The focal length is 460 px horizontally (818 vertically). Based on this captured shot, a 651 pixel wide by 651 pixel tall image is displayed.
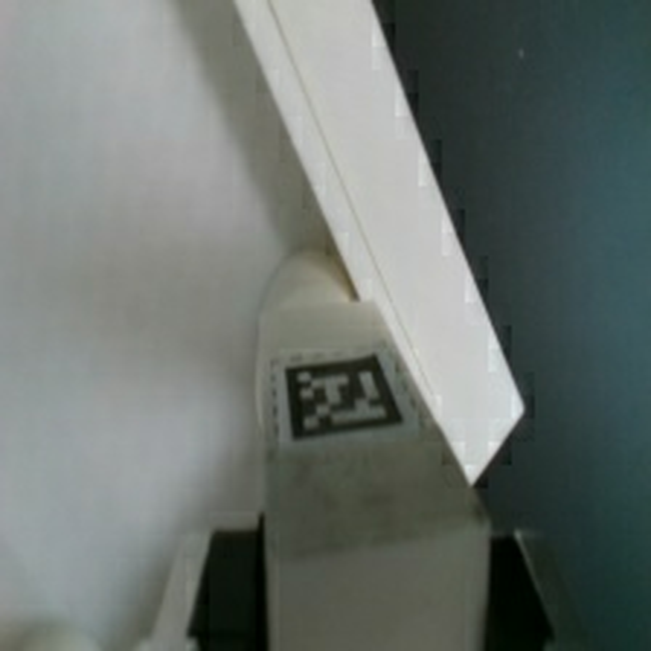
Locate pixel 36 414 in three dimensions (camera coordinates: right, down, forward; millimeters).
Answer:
(-96, 17, 150)

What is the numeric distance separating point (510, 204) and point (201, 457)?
0.384 feet

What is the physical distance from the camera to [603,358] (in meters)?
0.17

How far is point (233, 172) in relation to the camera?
144mm

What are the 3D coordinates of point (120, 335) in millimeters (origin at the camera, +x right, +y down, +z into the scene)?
(-68, 3, 149)

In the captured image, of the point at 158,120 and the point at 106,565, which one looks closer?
the point at 158,120

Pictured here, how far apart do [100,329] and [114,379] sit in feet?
0.03

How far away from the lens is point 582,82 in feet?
0.51

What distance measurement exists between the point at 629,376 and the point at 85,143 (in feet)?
0.64

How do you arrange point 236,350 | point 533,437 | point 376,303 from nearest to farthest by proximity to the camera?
point 376,303 < point 236,350 < point 533,437

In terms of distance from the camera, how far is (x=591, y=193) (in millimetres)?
162

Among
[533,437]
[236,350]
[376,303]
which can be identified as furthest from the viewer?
[533,437]

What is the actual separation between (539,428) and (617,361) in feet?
0.11

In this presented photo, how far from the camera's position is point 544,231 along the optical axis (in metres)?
0.16

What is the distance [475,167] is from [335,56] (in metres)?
0.06

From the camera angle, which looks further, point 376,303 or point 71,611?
point 71,611

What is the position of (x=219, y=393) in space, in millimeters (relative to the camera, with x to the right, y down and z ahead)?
(-37, 14, 155)

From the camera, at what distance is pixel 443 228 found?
127mm

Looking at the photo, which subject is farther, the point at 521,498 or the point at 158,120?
the point at 521,498

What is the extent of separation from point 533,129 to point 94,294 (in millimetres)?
147

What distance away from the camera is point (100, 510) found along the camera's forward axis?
0.16 m

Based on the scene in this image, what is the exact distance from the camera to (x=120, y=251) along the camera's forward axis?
14.5 centimetres

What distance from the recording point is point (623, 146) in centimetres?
16.1
